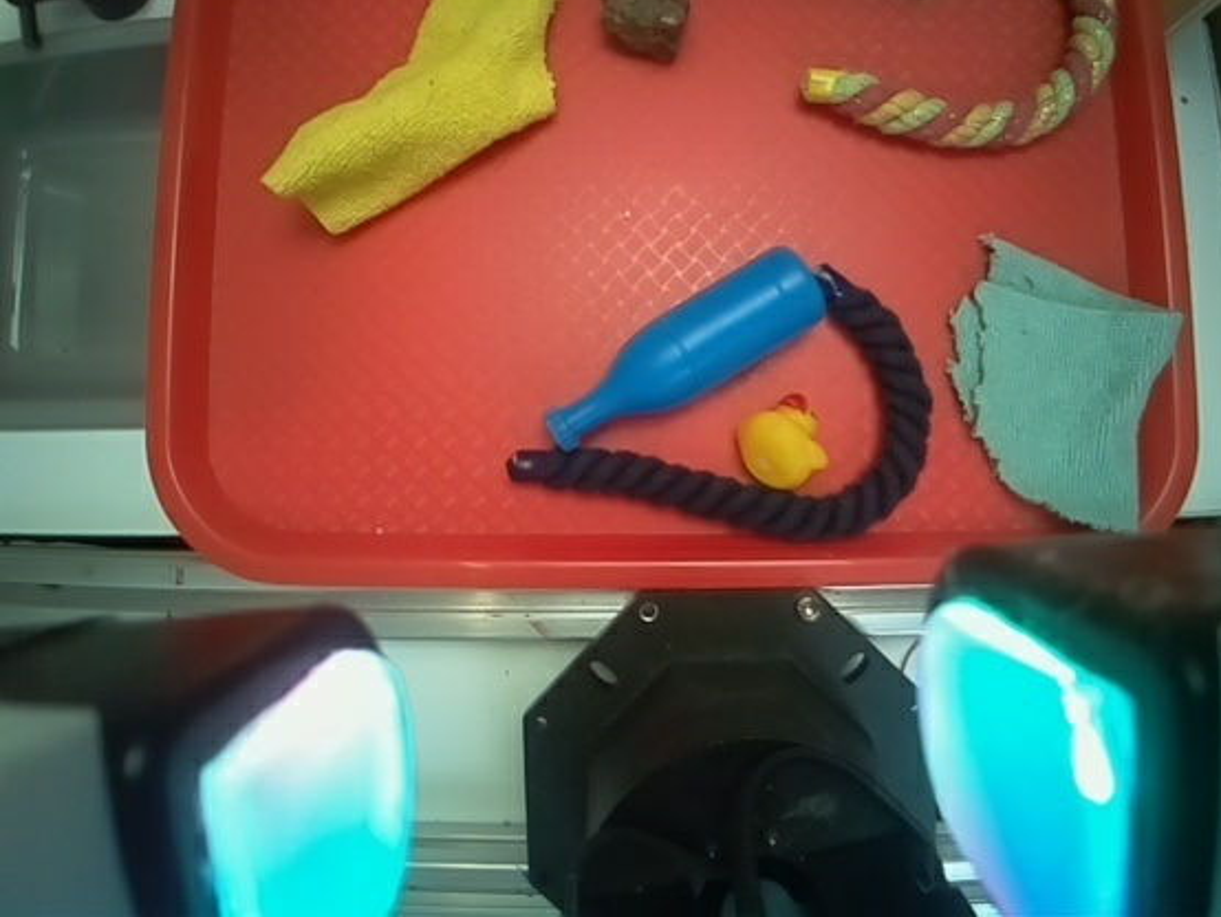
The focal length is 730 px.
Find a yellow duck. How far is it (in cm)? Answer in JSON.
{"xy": [779, 448], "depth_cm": 26.8}
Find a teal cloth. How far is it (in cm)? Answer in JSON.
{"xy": [1070, 389], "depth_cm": 28.6}
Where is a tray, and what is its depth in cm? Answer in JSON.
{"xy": [439, 344], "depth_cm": 28.9}
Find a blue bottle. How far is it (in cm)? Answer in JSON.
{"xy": [706, 340], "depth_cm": 26.4}
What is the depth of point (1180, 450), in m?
0.277
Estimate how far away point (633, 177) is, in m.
0.295
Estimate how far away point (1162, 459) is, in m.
0.279
